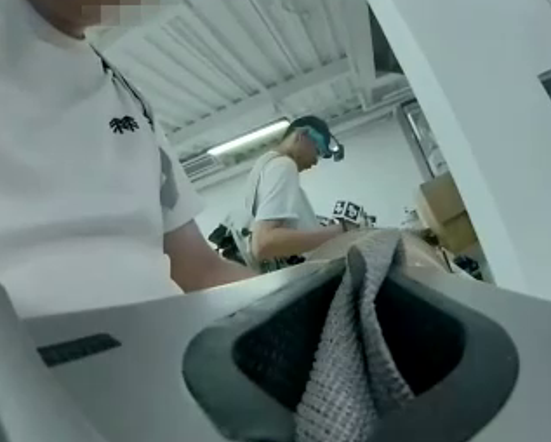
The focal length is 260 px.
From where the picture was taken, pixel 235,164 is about 413.0 centimetres away.
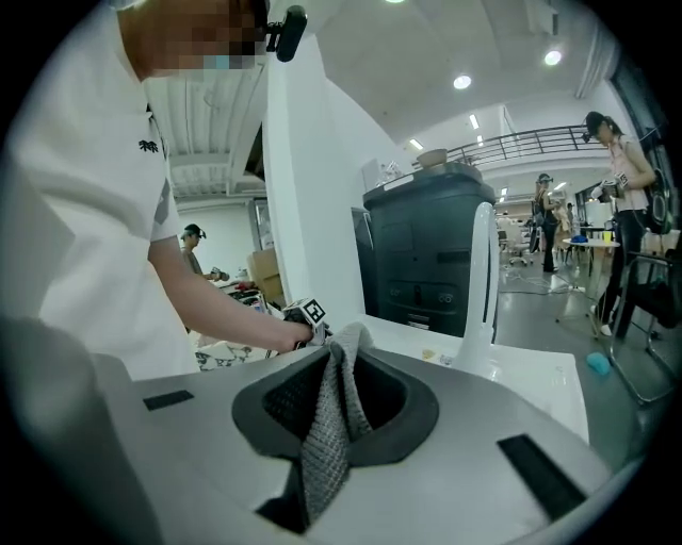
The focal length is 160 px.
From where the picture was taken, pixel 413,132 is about 301.9 centimetres away.
